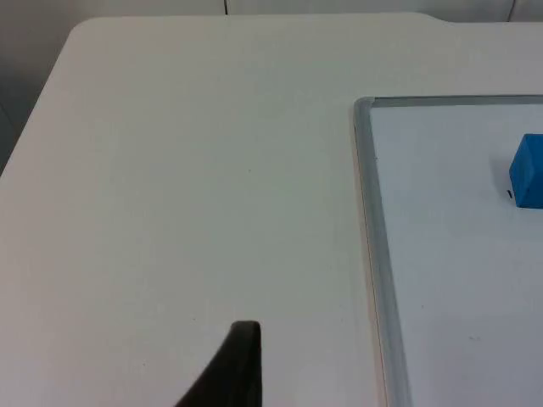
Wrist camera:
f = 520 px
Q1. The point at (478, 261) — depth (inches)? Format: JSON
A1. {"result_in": 17.5}

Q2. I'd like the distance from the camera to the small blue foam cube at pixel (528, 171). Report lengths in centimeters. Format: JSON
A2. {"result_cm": 45.8}

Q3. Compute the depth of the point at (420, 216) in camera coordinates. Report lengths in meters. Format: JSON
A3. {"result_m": 0.479}

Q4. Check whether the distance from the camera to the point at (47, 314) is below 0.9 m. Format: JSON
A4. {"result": true}

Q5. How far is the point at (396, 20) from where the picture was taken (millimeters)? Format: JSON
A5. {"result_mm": 711}

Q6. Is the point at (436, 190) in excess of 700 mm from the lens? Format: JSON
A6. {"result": false}

